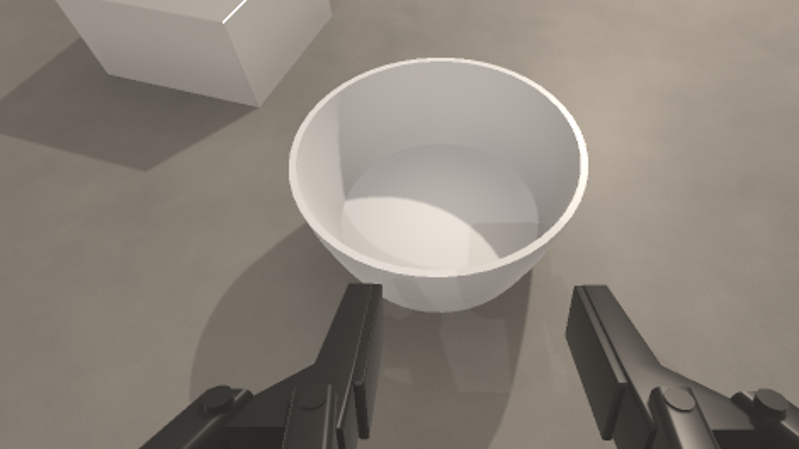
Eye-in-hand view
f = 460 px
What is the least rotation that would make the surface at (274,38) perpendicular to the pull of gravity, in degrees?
90 deg

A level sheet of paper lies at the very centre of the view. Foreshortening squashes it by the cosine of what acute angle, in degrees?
36 deg

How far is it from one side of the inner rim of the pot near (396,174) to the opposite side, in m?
0.107 m

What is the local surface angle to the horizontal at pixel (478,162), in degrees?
0 deg

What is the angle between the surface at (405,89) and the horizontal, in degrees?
80 deg

